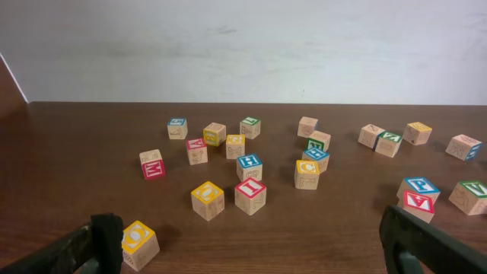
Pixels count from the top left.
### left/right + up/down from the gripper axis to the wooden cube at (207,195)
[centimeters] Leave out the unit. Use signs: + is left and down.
[4.4, 12.6]

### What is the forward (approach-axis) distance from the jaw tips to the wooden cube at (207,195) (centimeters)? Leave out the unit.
17.2

